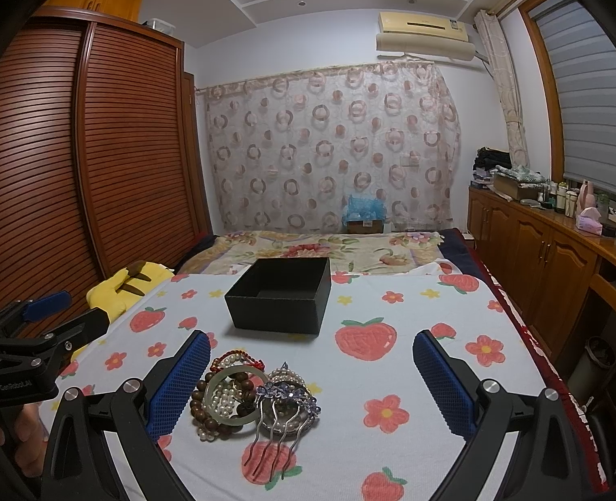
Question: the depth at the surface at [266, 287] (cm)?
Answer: Around 44.2 cm.

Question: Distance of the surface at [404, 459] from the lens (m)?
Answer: 0.142 m, roughly.

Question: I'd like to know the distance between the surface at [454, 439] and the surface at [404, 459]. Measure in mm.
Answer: It comes to 51 mm.

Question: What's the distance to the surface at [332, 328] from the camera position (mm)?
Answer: 327 mm, roughly.

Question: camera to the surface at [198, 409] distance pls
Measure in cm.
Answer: Somewhere near 19.7 cm.

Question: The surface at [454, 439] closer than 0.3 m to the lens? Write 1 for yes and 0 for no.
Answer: 1

